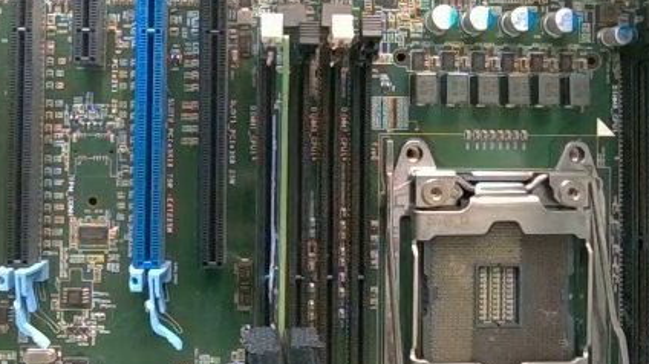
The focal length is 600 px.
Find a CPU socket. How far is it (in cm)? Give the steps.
Location: (498, 285)
Endpoints: (385, 290), (613, 295)
Size in pixels = sqrt((613 - 385)**2 + (295 - 290)**2) = 228 px
Physical size ~ 7.9 cm
Distance from the camera = focal length * physical size / size in pixels = 600 * 7.9 / 228 = 20.8 cm
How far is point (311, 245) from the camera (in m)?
0.20
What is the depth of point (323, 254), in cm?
20.1
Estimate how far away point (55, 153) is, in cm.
20.2
